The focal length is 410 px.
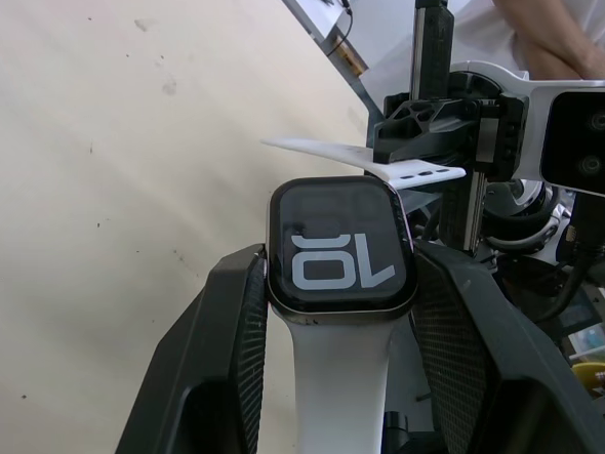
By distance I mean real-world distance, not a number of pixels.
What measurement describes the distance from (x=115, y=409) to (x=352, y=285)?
11.1cm

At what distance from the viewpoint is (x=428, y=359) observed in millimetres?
85

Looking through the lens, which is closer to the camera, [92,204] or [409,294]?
[409,294]

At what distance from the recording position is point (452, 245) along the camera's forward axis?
19.3 cm

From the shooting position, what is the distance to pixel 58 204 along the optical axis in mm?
168

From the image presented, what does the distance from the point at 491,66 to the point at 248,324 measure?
6.55 inches

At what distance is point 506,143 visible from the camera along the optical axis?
0.161 meters

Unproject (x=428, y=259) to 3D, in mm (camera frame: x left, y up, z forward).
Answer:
(-27, -7, 87)

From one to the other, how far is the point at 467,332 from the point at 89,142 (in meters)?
0.194

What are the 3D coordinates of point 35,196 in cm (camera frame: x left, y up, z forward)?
(10.9, 1.3, 16.2)

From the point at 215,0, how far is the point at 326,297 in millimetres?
405

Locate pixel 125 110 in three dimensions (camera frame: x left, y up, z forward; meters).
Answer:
(0.100, 0.066, 0.224)

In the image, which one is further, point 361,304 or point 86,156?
point 86,156

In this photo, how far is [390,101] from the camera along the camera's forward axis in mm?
186

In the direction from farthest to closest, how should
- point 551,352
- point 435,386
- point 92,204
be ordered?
point 92,204, point 435,386, point 551,352

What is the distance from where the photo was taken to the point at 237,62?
365 millimetres

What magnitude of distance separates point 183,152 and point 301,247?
0.568ft

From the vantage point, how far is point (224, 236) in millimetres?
236

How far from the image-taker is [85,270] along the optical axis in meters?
0.164

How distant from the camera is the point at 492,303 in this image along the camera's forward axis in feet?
0.217

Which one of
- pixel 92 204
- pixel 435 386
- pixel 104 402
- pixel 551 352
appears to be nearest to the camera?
pixel 551 352

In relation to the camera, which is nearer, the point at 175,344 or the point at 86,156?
the point at 175,344

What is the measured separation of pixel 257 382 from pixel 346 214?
0.148 feet
